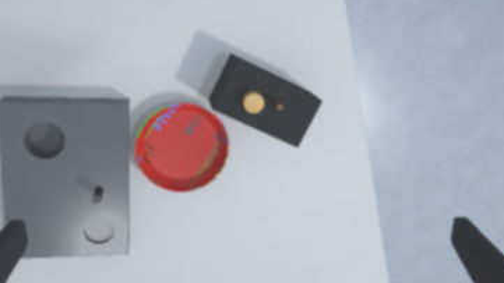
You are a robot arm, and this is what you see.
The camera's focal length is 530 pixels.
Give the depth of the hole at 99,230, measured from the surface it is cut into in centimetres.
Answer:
0.5
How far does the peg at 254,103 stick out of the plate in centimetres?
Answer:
0.8
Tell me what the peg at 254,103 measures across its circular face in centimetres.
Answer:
1.4
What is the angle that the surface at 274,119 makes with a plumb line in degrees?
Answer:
90
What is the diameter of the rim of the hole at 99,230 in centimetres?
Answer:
2.3
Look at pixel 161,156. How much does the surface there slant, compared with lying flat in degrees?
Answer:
0
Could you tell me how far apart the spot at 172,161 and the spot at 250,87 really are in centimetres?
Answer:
9.3
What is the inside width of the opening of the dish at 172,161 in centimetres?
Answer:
7.1
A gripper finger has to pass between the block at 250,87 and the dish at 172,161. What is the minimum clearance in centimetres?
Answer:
0.5
